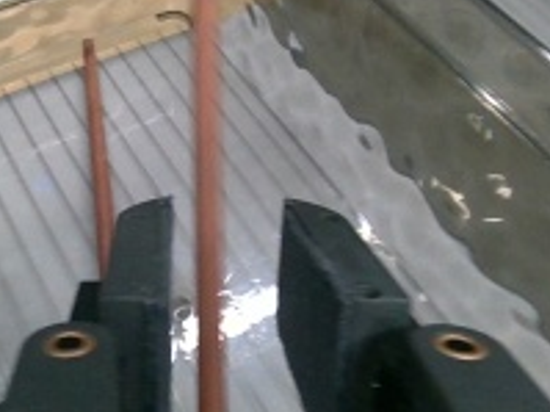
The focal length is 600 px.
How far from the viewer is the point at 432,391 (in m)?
0.07

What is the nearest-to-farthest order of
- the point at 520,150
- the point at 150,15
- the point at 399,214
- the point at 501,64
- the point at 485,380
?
the point at 485,380 → the point at 520,150 → the point at 501,64 → the point at 399,214 → the point at 150,15

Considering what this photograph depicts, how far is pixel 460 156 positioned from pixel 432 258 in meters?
0.04

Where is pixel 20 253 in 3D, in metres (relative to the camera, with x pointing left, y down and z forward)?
(0.085, 0.016, 0.191)

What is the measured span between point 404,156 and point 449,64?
3.5cm

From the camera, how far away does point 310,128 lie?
229mm

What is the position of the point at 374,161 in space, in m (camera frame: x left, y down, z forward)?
(-0.032, -0.015, 0.206)

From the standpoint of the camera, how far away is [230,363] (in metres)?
0.18

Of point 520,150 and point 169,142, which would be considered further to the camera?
point 169,142

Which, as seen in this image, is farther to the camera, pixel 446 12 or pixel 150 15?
pixel 150 15

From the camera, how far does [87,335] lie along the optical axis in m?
0.07

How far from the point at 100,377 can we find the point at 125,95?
18.9 centimetres

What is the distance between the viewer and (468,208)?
181mm

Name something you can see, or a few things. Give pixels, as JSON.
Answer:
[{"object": "red-brown chopstick", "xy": [205, 89]}]

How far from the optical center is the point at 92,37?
0.789ft

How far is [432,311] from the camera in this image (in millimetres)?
207

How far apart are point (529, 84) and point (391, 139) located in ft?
0.13

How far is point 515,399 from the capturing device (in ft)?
0.22
